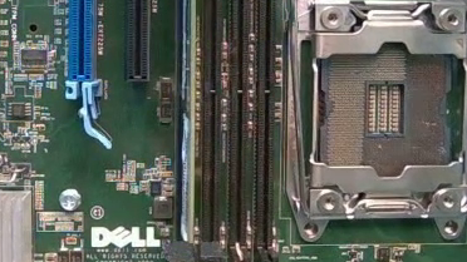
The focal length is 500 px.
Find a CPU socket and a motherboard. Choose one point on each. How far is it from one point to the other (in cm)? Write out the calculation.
CPU socket: pixel (386, 104), depth ≈ 19.0 cm
Motherboard: pixel (47, 173), depth ≈ 18.9 cm
Gap in the image plane ≈ 13.3 cm
Depth gap = 19.0 - 18.9 = 0.1 cm
Distance = √(gap in the image plane² + depth gap²) = √(13.3² + 0.1²) = 13.3 cm
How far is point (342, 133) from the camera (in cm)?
18.9
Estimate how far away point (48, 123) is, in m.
0.188
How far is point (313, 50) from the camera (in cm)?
18.6
